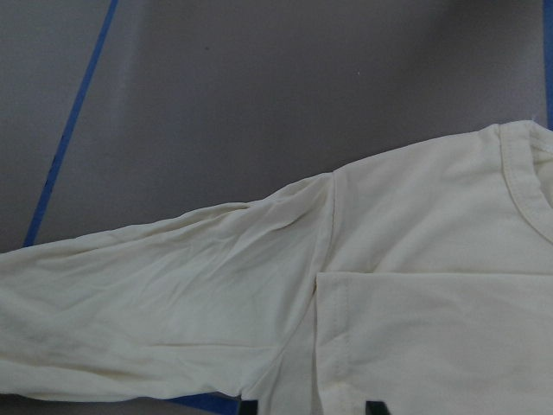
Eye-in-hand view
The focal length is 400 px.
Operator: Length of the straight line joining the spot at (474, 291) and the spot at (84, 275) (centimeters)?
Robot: Close to 28.0 centimeters.
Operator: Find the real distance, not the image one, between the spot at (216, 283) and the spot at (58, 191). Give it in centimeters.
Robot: About 17.2 centimeters, straight-line.
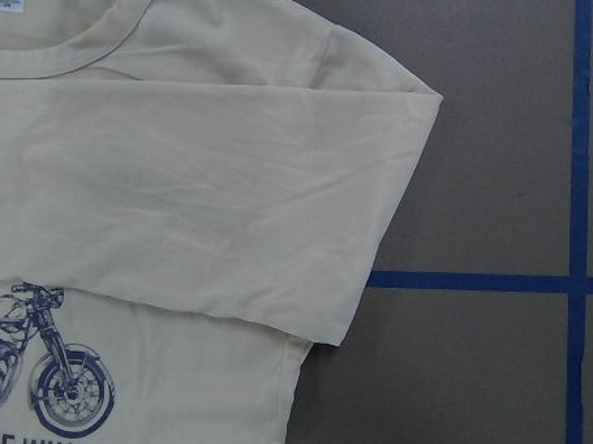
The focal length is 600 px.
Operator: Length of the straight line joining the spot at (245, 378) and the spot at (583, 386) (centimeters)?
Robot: Close to 19.6 centimeters.
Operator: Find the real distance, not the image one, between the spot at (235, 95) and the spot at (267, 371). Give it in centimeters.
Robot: About 16.3 centimeters, straight-line.
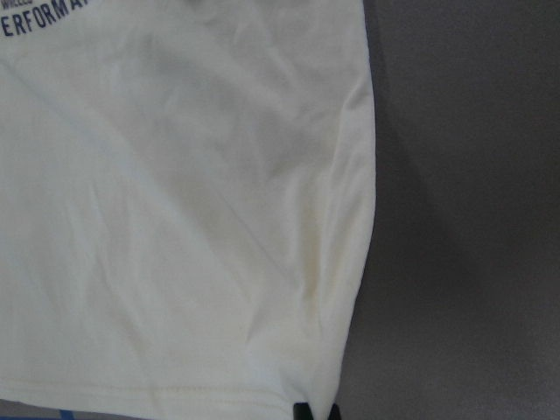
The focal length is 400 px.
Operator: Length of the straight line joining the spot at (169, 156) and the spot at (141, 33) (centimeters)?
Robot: Close to 6.4 centimeters.
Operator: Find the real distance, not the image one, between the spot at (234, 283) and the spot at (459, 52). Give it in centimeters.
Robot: About 15.3 centimeters, straight-line.
